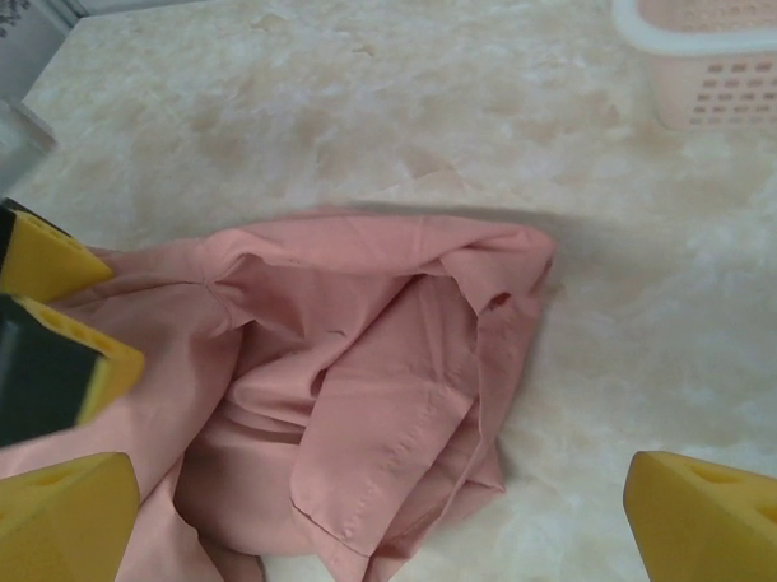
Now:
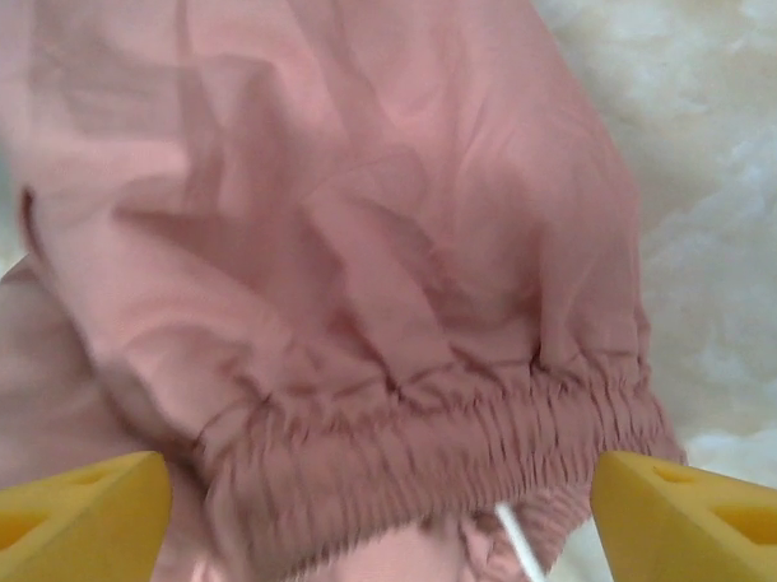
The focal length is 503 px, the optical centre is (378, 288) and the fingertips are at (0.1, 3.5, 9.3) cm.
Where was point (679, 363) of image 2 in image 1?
[665, 395]
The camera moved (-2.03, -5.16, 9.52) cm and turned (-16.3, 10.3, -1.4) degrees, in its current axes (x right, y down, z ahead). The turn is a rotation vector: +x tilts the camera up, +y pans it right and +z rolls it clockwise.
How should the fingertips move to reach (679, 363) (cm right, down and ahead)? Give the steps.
Match in image 1: (665, 395)
Lens distortion: small
With the camera's turn undone = (665, 395) rotated by (16.3, -10.3, 1.4) degrees = (550, 253)
Parallax in x = 550 - 679 = -129 px
Pixels from centre = 550 - 378 = 172 px
Depth = (focal length * move right - pixels from centre * move ahead) / parallax = (503 * (-2.03) - 172 * 9.52) / (-129) = (-1021.09 - 1637.44) / (-129) = -2658.53 / (-129) = 20.6 cm
Right of the camera ~ 12.5 cm
Down from the camera ~ 3.1 cm
Offset = (right, down, depth) - fingertips = (12.5, 3.1, 20.6) - (0.1, 3.5, 9.3) = (12.4, -0.4, 11.3) cm
Is that point where the fingertips would close? no
